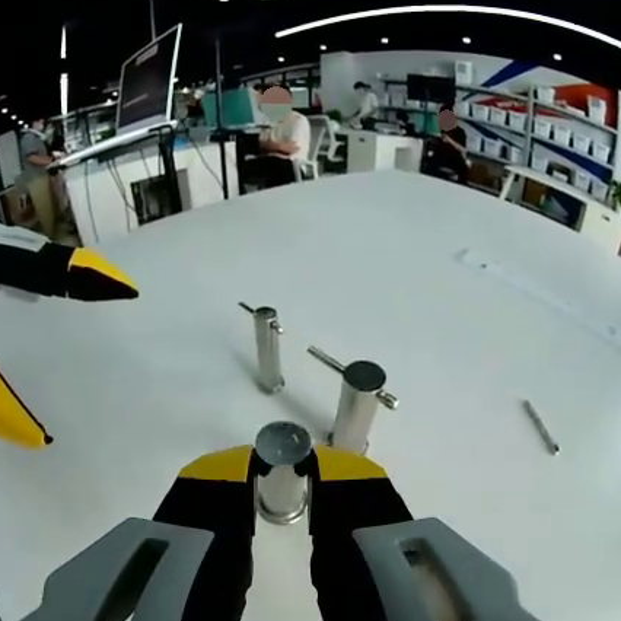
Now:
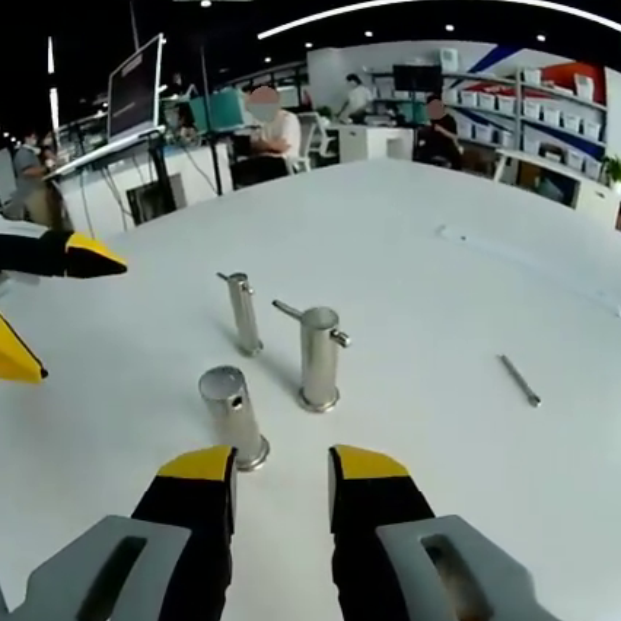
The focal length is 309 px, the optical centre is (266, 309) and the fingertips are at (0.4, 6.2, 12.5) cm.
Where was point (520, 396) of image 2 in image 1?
[540, 445]
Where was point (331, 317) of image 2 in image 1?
[379, 375]
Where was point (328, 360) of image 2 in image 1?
[366, 416]
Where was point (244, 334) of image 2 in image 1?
[265, 370]
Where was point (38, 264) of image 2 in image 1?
[36, 281]
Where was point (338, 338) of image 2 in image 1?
[384, 399]
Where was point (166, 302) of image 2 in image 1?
[176, 321]
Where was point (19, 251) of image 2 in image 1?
[14, 265]
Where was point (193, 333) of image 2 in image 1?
[208, 359]
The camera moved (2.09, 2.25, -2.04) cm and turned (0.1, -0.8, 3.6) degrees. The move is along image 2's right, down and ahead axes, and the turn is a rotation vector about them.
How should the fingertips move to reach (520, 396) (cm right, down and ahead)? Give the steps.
In image 1: (540, 445)
Lens distortion: too large to triangulate
Depth by eye ≈ 15.4 cm
Right of the camera ≈ 17.6 cm
Down from the camera ≈ 6.0 cm
Offset = (right, down, depth) − fingertips = (17.6, 6.0, 15.4) − (0.4, 6.2, 12.5) = (17.2, -0.2, 2.9) cm
Between the fingers? no
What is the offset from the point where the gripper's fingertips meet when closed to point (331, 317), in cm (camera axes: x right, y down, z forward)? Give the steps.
In image 1: (379, 375)
Lens distortion: too large to triangulate
Depth by eye ≈ 14.8 cm
Right of the camera = (x − centre x) × depth / focal length = (331 − 266) × 14.8 / 309 = 3.1 cm
Down from the camera = (y − centre y) × depth / focal length = (317 − 309) × 14.8 / 309 = 0.4 cm
Offset = (right, down, depth) − fingertips = (3.1, 0.4, 14.8) − (0.4, 6.2, 12.5) = (2.7, -5.8, 2.3) cm
Between the fingers? no
